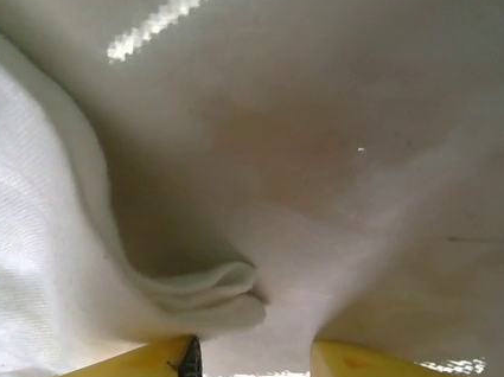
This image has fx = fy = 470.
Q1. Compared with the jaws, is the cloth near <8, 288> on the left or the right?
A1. left

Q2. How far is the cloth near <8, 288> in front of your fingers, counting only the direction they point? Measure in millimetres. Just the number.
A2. 11

